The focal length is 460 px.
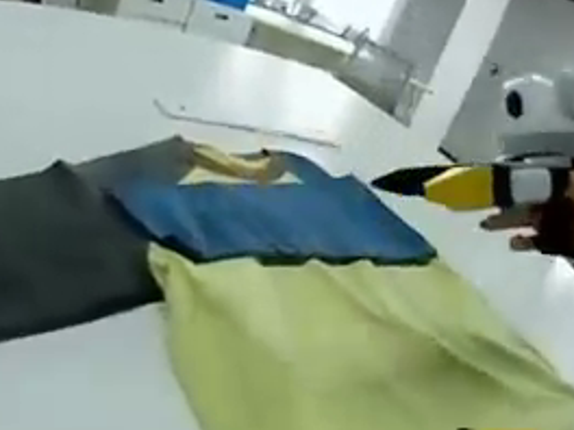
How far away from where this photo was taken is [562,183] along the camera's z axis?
28.3 cm

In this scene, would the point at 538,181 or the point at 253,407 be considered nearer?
the point at 253,407

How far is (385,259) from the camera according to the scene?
0.412 meters

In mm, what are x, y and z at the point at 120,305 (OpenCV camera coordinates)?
(-90, 49, 235)

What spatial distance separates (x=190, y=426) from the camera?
0.625ft

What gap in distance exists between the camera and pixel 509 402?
1.014 feet

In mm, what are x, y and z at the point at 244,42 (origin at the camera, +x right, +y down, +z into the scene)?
(-234, -1065, 2674)

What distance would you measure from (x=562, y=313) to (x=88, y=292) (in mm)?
593

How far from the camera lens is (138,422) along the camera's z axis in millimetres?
179

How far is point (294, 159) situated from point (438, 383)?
31.2 cm

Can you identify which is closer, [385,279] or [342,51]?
[385,279]

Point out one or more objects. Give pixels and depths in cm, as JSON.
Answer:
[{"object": "garment", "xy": [218, 279], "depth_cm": 27.7}]

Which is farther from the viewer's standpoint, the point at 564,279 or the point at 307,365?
the point at 564,279

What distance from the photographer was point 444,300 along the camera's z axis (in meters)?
0.399

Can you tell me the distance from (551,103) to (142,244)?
12.69 inches

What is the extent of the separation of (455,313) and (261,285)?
197 millimetres

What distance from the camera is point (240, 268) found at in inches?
11.87

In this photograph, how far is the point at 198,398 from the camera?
205mm
